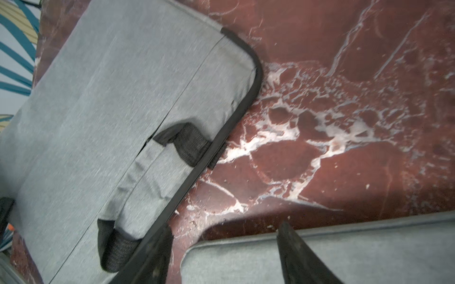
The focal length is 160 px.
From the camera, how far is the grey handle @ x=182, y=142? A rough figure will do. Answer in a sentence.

The camera is 207 mm from the grey handle @ x=182, y=142.

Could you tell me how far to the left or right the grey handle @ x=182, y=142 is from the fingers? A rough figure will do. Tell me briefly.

56 mm to the left or so.

